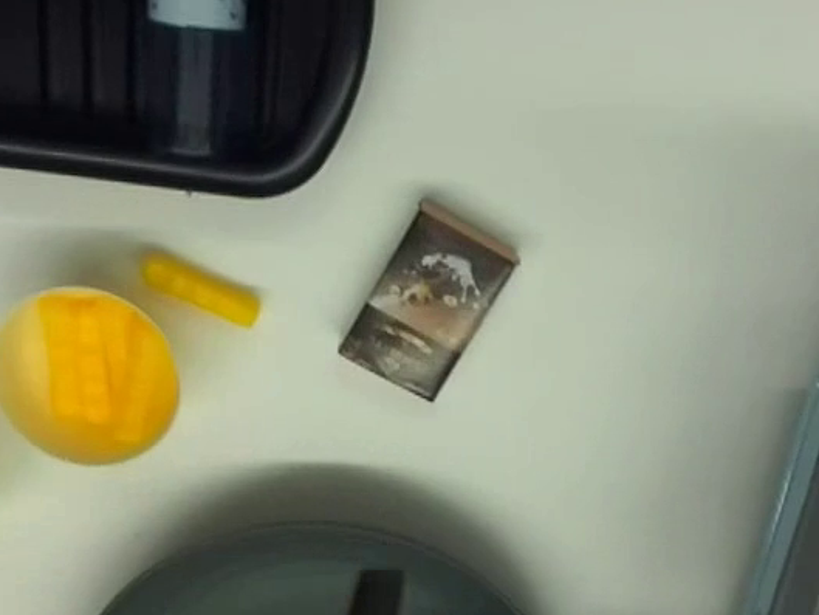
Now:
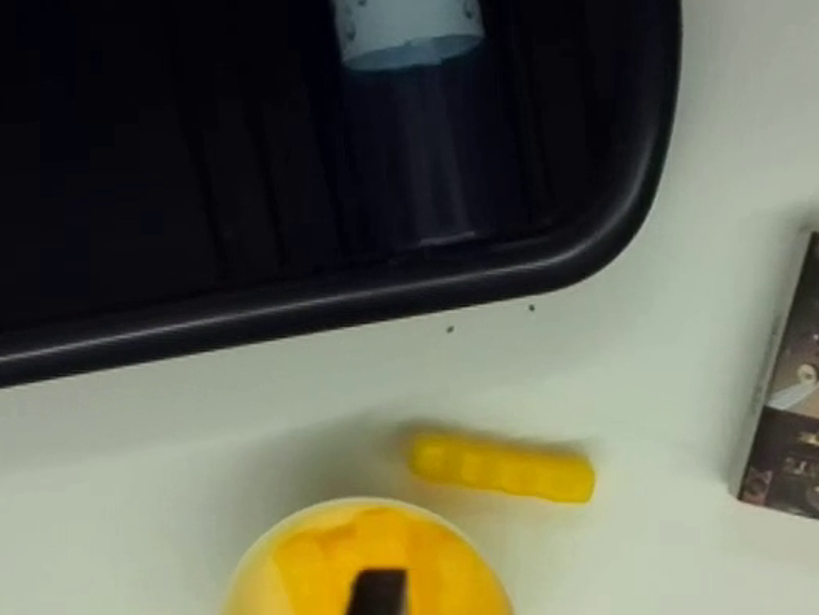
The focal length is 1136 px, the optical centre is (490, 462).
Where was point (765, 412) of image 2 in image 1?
[366, 306]
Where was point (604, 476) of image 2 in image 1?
[264, 314]
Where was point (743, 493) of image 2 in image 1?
[342, 349]
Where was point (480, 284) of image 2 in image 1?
[204, 183]
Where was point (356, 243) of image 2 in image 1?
[137, 124]
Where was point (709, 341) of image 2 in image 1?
[348, 252]
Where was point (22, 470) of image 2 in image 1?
out of view
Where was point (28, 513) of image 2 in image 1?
out of view
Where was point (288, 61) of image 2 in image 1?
out of view
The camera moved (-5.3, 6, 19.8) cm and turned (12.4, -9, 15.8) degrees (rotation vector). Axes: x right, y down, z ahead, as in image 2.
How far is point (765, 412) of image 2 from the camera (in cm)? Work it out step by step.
Match in image 1: (366, 306)
Lens distortion: small
Without the rotation = (366, 306) rotated by (-12.4, 9, -15.8) degrees = (540, 565)
Parallax in x = 540 - 765 = -225 px
Pixels from centre = 540 - 490 = 50 px
Depth = (focal length × move right - pixels from centre × move ahead) / parallax = (1136 × (-5.3) - 50 × 19.8) / (-225) = (-6020.8 - 990) / (-225) = -7010.8 / (-225) = 31.2 cm
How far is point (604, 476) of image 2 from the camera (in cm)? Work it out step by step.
Match in image 1: (264, 314)
Lens distortion: small
Without the rotation = (264, 314) rotated by (-12.4, 9, -15.8) degrees = (446, 600)
Parallax in x = 446 - 604 = -158 px
Pixels from centre = 446 - 490 = -44 px
Depth = (focal length × move right - pixels from centre × move ahead) / parallax = (1136 × (-5.3) - (-44) × 19.8) / (-158) = (-6020.8 - (-871.2)) / (-158) = -5149.6 / (-158) = 32.6 cm
